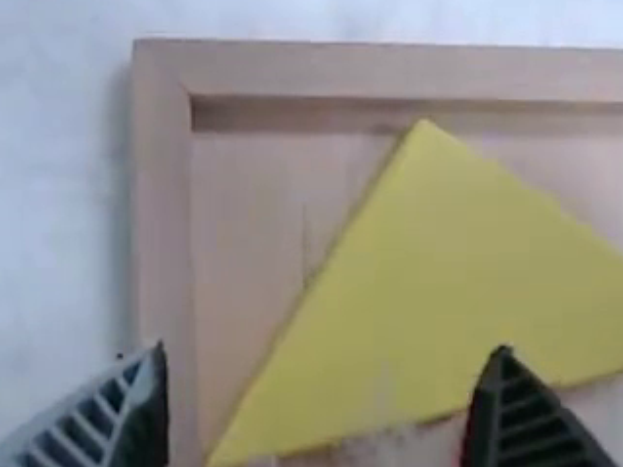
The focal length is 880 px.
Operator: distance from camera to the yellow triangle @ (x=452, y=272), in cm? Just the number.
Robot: 16.0
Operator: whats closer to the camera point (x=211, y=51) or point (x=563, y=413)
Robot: point (x=563, y=413)
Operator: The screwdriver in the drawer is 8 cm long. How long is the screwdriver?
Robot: The screwdriver is 8 cm long.
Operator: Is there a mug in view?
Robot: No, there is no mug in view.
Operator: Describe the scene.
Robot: A flat yellow piece lies in a shallow wooden tray with a raised rim, which sits on a pale surface. Two dark, ridged gripper fingers reach in from the bottom of the photo.
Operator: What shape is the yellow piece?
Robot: The yellow piece looks like a triangle.
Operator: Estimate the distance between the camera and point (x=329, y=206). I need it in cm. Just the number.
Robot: 15.6
